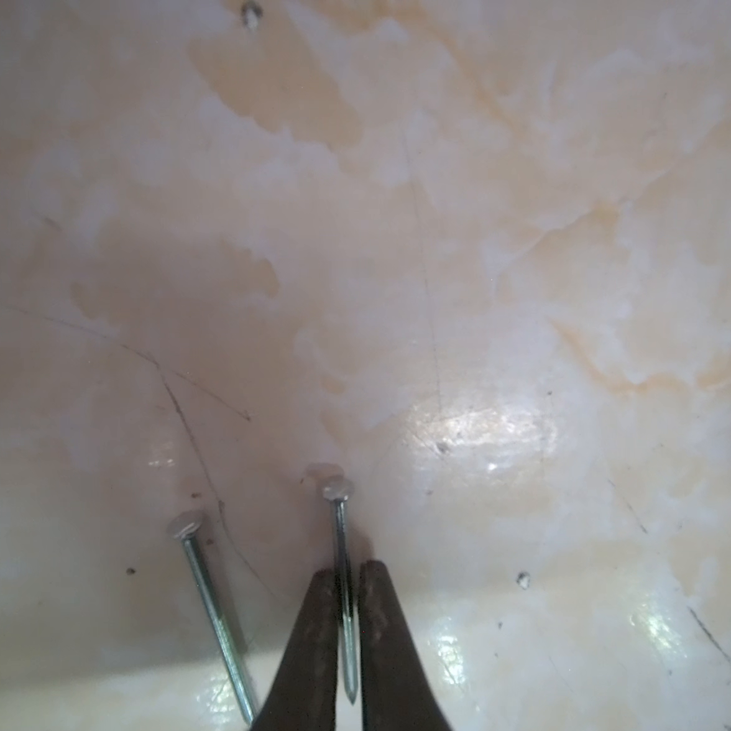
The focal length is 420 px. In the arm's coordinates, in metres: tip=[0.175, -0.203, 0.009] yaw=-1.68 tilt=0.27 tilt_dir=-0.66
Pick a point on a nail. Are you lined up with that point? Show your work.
Nail: at (340, 537)
Where the gripper would land: (343, 588)
Error right in the image ≈ -0.001 m
Error up in the image ≈ 0.014 m
Image right, in the arm's axes = (cos(yaw), sin(yaw)) = (cos(-1.68), sin(-1.68)) = (-0.109, -0.994)
Image up, in the arm's axes = (-sin(yaw), cos(yaw)) = (0.994, -0.109)
Move = error right * image right + error up * image up = -0.001 * (-0.109, -0.994) + 0.014 * (0.994, -0.109) = (0.014, -0.001) m
Goal = tip + move = (0.175, -0.203) + (0.014, -0.001) = (0.189, -0.204) m
Distance to move = sqrt(0.014^2 + (-0.001)^2) = 0.014 m
Lined up (within 0.02 m)? 0.014 < 0.02, so yes
